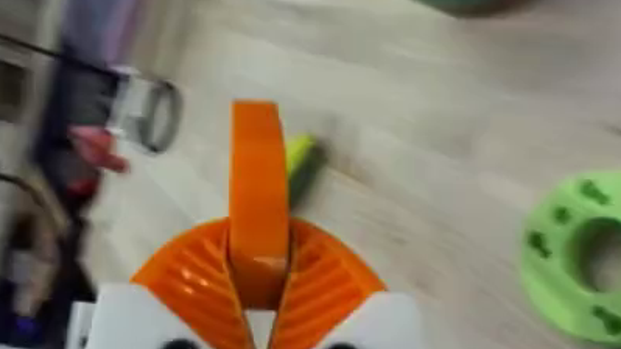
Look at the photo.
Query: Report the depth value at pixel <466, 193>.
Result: Pixel <466, 193> lies at roughly 15.5 inches from the camera.
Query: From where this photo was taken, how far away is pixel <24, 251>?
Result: The picture puts pixel <24, 251> at a depth of 61.4 inches.
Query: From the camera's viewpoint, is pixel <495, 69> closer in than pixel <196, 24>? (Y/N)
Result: Y
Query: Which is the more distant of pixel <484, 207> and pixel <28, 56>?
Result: Ranking pixel <484, 207> and pixel <28, 56> by depth, the farther comes out as pixel <28, 56>.
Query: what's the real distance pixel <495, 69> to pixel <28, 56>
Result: From pixel <495, 69> to pixel <28, 56> it is 86.6 inches.
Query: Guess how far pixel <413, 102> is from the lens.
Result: From where the picture was taken, pixel <413, 102> is about 17.7 inches away.
